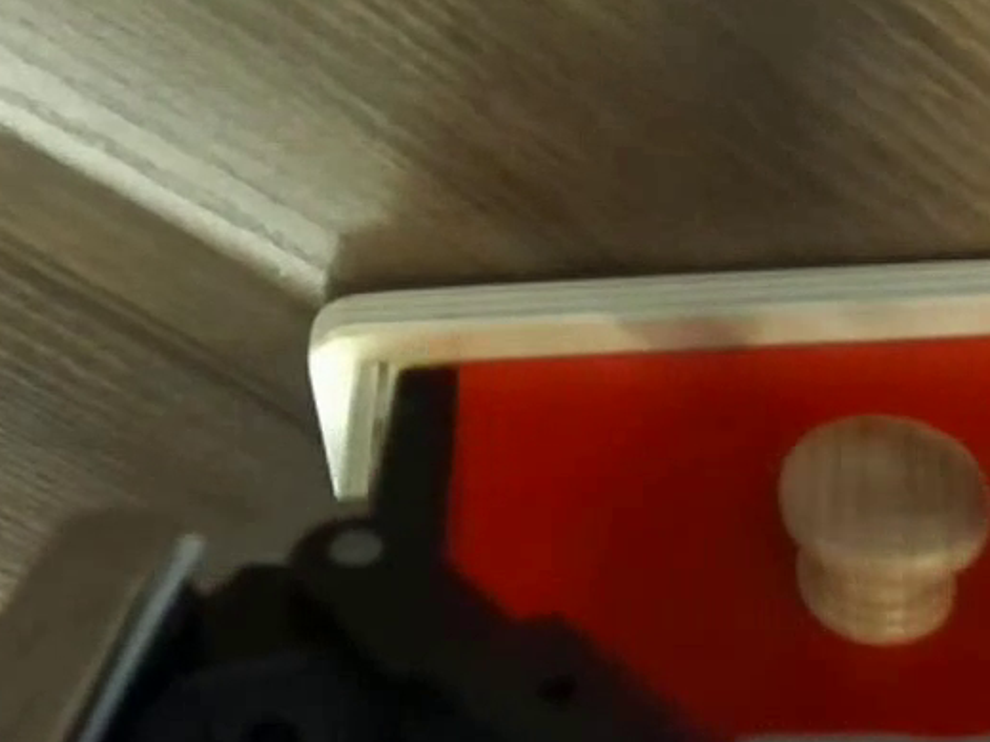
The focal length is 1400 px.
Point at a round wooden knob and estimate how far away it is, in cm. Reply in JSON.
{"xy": [886, 494], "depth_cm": 17.0}
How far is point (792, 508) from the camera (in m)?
0.17
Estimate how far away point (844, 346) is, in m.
0.20
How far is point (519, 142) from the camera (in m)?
0.20
